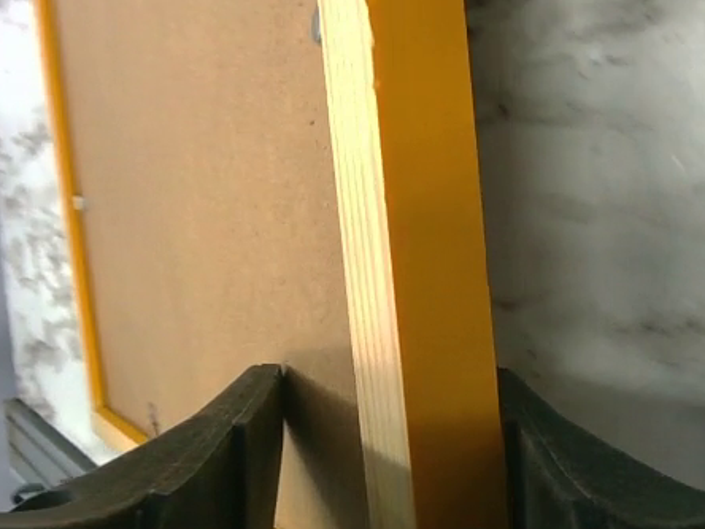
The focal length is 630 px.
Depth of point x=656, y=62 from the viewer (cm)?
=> 12.6cm
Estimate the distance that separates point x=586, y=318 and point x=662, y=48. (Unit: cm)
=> 6.1cm
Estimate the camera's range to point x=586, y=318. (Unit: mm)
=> 143mm
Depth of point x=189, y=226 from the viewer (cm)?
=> 21.7cm
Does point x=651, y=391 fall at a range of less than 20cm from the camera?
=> yes
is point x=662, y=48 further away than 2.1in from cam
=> yes
